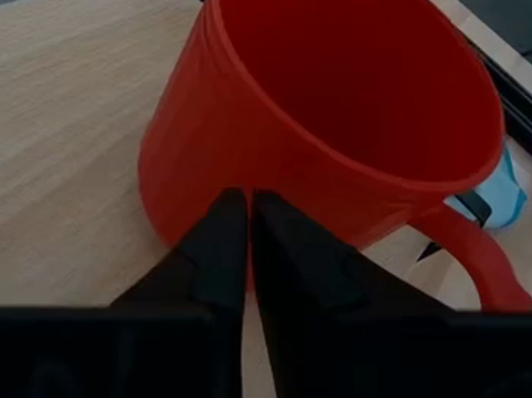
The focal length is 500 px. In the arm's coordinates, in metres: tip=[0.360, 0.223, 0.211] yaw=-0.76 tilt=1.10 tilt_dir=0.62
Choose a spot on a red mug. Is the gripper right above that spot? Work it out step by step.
Red mug: at (331, 109)
Spot straight below the gripper: (163, 328)
Offset right in the image ≈ 0.046 m
Offset up in the image ≈ 0.068 m
Image right, in the arm's axes = (cos(yaw), sin(yaw)) = (cos(-0.76), sin(-0.76)) = (0.725, -0.689)
Image up, in the arm's axes = (-sin(yaw), cos(yaw)) = (0.689, 0.725)
Move = offset right · image right + offset up · image up = 0.046 · (0.725, -0.689) + 0.068 · (0.689, 0.725) = (0.080, 0.018) m
Goal = tip + move = (0.360, 0.223) + (0.080, 0.018) = (0.440, 0.241) m
Distance to move = √(0.080² + 0.018²) = 0.082 m
Lined up (within 0.02 m)? 0.082 ≥ 0.02, so no
